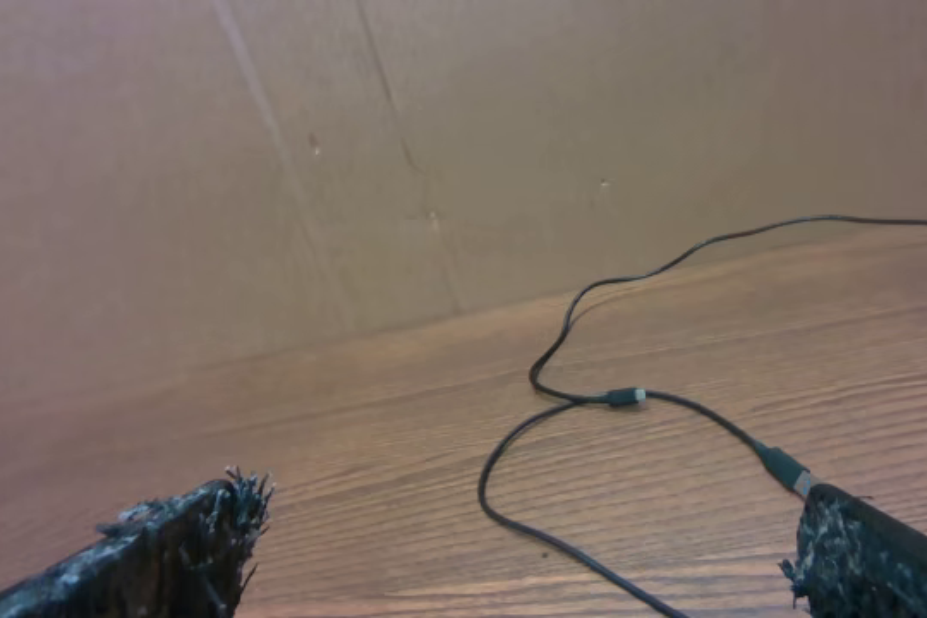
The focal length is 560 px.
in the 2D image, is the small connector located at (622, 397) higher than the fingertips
Yes.
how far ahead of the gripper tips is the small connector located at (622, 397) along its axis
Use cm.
About 28.2 centimeters.
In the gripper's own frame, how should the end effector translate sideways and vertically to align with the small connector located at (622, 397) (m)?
You'd move 0.067 meters to the right and 0.165 meters down.
